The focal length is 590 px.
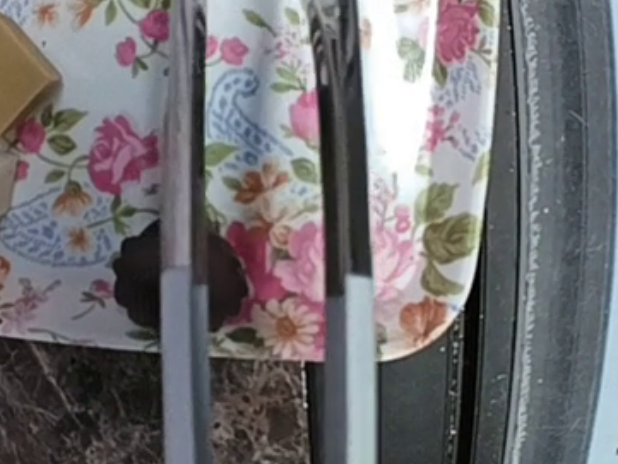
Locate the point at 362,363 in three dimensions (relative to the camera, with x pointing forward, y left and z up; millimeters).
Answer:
(61, -6, -14)

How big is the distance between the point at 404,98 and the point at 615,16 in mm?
65

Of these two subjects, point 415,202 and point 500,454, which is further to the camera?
point 500,454

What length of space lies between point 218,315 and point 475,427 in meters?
0.087

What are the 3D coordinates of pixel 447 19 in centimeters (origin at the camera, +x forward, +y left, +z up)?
(13.2, -3.4, 5.0)

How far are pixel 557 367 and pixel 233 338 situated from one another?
9.4cm

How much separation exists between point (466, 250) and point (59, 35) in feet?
0.363

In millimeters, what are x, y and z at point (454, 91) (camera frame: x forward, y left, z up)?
(133, -35, 33)

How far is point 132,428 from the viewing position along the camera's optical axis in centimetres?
16.0

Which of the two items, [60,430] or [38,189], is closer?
[38,189]

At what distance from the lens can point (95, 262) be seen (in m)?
0.144

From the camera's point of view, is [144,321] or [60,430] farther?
[60,430]

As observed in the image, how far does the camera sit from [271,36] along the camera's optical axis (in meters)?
0.133

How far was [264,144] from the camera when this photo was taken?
5.46 inches

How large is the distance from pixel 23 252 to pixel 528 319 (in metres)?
0.138

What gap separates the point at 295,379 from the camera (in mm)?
159

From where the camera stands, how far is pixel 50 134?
0.442 feet

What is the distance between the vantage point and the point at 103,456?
0.531 feet

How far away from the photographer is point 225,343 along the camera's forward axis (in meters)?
0.137

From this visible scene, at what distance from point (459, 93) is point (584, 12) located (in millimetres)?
46

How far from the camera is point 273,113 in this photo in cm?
13.7
